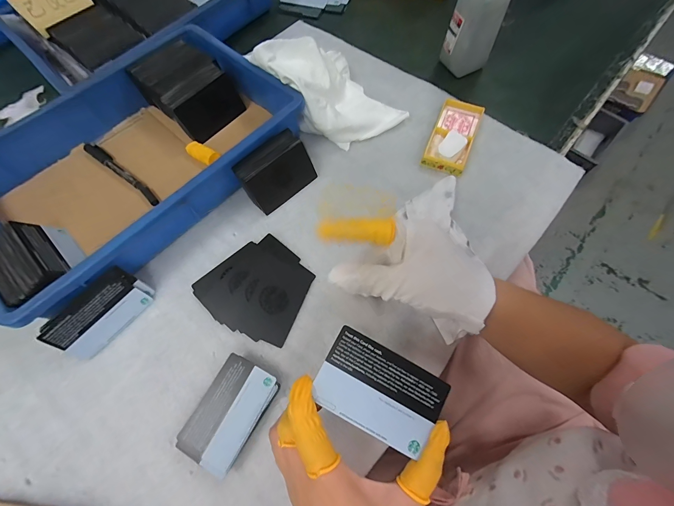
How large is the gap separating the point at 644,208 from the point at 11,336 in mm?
1734

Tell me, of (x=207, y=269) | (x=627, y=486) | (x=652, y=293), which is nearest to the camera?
(x=627, y=486)

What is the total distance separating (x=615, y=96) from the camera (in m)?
1.204

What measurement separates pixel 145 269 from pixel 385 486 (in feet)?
1.076

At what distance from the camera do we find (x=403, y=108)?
437 millimetres

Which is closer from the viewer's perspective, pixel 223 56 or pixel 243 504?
pixel 243 504

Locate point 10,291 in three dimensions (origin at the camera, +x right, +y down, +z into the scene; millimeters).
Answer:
(-298, 35, 277)

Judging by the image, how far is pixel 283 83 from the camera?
1.198ft

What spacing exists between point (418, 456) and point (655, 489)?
0.146 m

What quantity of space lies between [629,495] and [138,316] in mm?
434

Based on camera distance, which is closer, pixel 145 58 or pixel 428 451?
pixel 428 451

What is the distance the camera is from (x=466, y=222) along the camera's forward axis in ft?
1.175

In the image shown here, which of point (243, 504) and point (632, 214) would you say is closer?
point (243, 504)

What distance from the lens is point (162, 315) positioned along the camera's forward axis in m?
0.335

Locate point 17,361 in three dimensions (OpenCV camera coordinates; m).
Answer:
(-0.330, 0.112, 0.313)

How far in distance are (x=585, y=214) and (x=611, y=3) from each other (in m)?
0.845

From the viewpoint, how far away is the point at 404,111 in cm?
41.6

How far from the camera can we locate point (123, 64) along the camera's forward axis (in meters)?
0.405

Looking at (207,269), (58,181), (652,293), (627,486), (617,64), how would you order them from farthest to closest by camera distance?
(652,293)
(617,64)
(58,181)
(207,269)
(627,486)

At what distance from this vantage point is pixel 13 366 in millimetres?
311

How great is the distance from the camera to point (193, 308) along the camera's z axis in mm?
335

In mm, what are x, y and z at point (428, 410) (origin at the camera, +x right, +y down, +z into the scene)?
(62, 106, 205)

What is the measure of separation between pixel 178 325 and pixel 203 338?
0.033 metres
